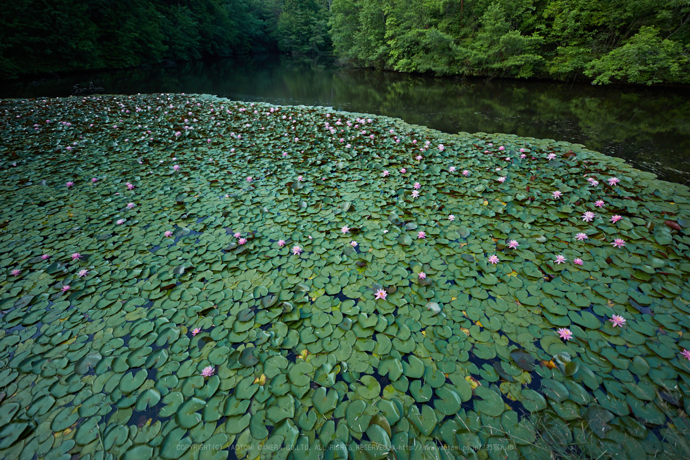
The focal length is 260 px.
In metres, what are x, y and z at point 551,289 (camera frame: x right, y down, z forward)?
(1.54, 0.44, 1.92)

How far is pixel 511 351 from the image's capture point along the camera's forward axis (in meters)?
1.57

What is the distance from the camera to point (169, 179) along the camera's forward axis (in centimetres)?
364

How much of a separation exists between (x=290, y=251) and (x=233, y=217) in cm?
93

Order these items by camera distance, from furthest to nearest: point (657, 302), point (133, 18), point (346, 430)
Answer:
point (133, 18) → point (657, 302) → point (346, 430)

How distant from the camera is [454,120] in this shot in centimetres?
645

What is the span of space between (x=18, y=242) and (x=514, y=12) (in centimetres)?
1714

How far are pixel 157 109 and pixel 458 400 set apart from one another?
906 cm

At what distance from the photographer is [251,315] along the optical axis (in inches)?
71.2

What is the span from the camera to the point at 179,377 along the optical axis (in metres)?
1.50

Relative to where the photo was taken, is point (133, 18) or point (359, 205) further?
point (133, 18)

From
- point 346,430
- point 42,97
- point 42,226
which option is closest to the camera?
point 346,430

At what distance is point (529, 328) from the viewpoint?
1697 mm

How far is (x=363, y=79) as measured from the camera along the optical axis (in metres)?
14.6

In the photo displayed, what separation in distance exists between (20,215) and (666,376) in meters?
5.65

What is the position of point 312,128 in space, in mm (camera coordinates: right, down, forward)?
(-685, -2177, 5527)

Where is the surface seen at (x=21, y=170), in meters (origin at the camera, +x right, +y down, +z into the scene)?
(-4.84, -0.90, 3.87)

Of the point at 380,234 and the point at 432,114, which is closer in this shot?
the point at 380,234

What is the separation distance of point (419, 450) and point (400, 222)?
1846 millimetres

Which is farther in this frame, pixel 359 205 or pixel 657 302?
pixel 359 205

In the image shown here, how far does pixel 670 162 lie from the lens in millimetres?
4012

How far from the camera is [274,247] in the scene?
96.3 inches

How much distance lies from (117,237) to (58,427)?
5.96 feet
